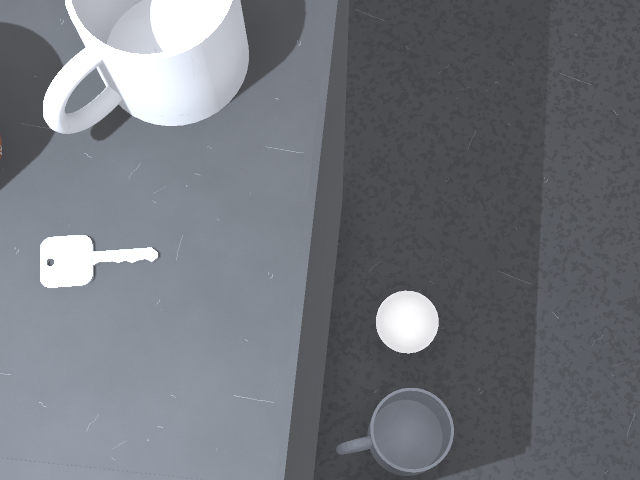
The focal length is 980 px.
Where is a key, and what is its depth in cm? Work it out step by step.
Pixel: (80, 260)
Edges: (40, 263), (157, 255)
Size in the image = √((157 - 40)² + (263 - 255)²) = 117 px
Physical size ≈ 5.7 cm
Depth = focal length · physical size / size in the image = 980 · 5.7 / 117 = 47.7 cm
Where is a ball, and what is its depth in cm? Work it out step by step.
Pixel: (407, 321)
Edges: (376, 322), (438, 322)
Size in the image = 438 - 376 = 62 px
Physical size ≈ 6.7 cm
Depth = focal length · physical size / size in the image = 980 · 6.7 / 62 = 105.9 cm
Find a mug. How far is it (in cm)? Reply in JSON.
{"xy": [157, 78], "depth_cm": 45.2}
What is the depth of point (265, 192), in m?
0.495
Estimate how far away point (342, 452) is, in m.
1.012
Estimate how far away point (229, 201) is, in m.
0.494
